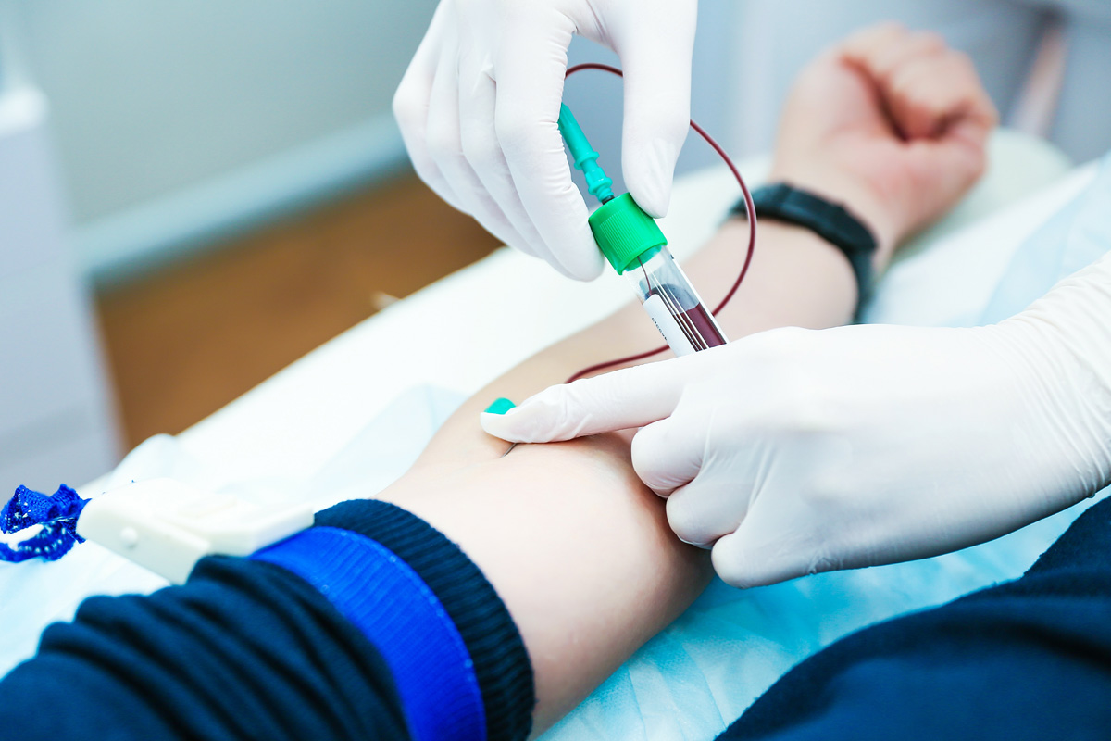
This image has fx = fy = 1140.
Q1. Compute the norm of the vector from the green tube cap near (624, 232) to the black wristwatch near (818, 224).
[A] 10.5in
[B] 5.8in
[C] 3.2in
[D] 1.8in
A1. B

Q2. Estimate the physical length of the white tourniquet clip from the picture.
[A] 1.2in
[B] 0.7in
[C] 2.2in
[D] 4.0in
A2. C

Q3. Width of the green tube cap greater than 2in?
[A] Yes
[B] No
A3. B

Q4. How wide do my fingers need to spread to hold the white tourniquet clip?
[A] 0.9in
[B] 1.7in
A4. A

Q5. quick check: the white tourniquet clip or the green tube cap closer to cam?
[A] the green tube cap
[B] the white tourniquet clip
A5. B

